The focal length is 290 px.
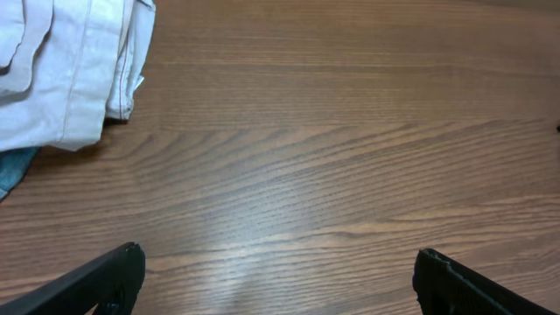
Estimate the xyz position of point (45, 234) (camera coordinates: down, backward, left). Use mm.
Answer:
(64, -238, 200)

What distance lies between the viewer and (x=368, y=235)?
1.024ft

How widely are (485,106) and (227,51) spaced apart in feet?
1.319

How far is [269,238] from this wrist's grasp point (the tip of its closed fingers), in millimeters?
195

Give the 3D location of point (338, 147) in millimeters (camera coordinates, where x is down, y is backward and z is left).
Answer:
(-13, -344, -69)

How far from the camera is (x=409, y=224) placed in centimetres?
33.1

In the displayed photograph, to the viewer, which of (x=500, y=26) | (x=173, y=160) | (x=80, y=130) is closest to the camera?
(x=80, y=130)

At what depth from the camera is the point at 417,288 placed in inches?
3.70

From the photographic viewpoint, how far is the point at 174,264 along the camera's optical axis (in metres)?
0.254

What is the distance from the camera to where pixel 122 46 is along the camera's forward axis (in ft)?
0.875

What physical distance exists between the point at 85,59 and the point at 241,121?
154mm

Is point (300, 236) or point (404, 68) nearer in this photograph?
point (300, 236)

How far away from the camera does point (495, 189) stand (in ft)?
1.263

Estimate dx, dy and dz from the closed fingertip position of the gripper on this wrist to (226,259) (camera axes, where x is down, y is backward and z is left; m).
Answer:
(0.061, -0.172, 0.051)

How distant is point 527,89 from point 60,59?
0.659 metres

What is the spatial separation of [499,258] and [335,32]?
36.8 cm

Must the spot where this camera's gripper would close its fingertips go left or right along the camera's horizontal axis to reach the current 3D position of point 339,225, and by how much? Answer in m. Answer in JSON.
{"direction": "right", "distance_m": 0.064}

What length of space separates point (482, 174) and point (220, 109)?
0.362 meters

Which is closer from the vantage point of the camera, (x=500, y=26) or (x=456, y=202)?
(x=456, y=202)

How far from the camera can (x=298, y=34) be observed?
397 mm

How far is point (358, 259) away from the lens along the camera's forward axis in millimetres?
300

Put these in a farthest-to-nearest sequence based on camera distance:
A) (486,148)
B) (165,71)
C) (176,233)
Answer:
(486,148), (165,71), (176,233)

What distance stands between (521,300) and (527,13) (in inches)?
30.18

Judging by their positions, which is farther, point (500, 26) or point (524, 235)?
point (500, 26)

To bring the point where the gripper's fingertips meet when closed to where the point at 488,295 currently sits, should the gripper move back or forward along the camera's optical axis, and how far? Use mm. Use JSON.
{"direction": "back", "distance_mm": 31}

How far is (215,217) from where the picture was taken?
27.8 centimetres

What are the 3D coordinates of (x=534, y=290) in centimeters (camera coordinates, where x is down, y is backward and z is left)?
(16.0, -34.0, -30.6)
